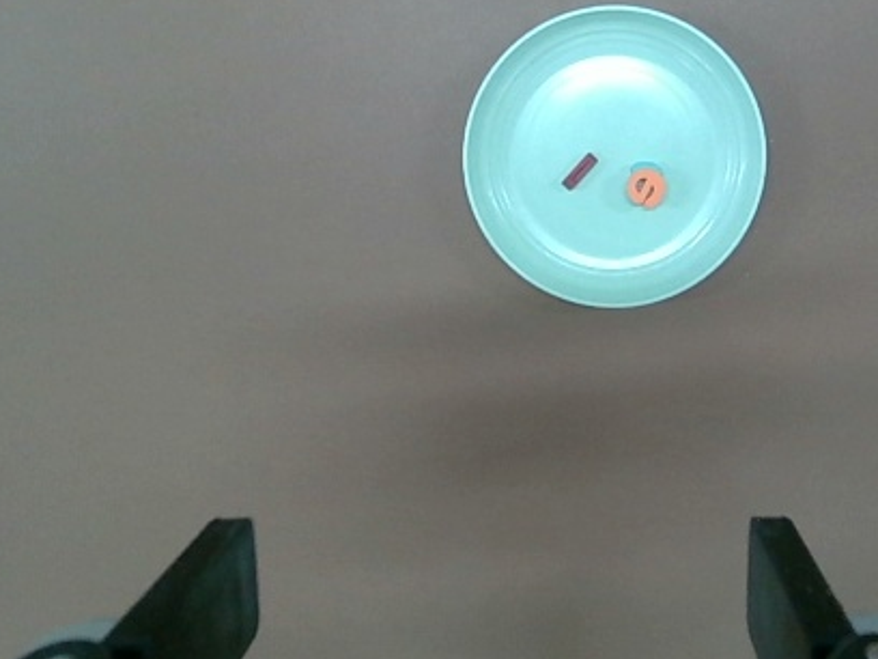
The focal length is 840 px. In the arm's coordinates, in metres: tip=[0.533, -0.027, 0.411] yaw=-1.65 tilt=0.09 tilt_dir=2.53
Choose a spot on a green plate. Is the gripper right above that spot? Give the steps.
Green plate: pixel (554, 233)
Spot straight below the gripper: (568, 214)
Gap right in the picture ~ -0.011 m
Gap up in the picture ~ -0.013 m
Picture right, in the arm's axes = (cos(yaw), sin(yaw)) = (cos(-1.65), sin(-1.65)) = (-0.079, -0.997)
Picture up, in the arm's axes = (-sin(yaw), cos(yaw)) = (0.997, -0.079)
Move = gap right * picture right + gap up * picture up = -0.011 * (-0.079, -0.997) + (-0.013) * (0.997, -0.079) = (-0.012, 0.012) m
Target = tip + move = (0.533, -0.027) + (-0.012, 0.012) = (0.521, -0.015) m
Distance to move = sqrt((-0.012)**2 + 0.012**2) = 0.017 m
Lined up (within 0.02 m)? 0.017 < 0.02, so yes
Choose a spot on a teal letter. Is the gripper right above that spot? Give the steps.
Teal letter: pixel (642, 164)
Spot straight below the gripper: (568, 214)
Gap right in the picture ~ 0.050 m
Gap up in the picture ~ 0.033 m
Picture right, in the arm's axes = (cos(yaw), sin(yaw)) = (cos(-1.65), sin(-1.65)) = (-0.079, -0.997)
Picture up, in the arm's axes = (-sin(yaw), cos(yaw)) = (0.997, -0.079)
Move = gap right * picture right + gap up * picture up = 0.050 * (-0.079, -0.997) + 0.033 * (0.997, -0.079) = (0.029, -0.052) m
Target = tip + move = (0.533, -0.027) + (0.029, -0.052) = (0.562, -0.079) m
Distance to move = sqrt(0.029**2 + (-0.052)**2) = 0.060 m
Lined up (within 0.02 m)? 0.060 >= 0.02, so no
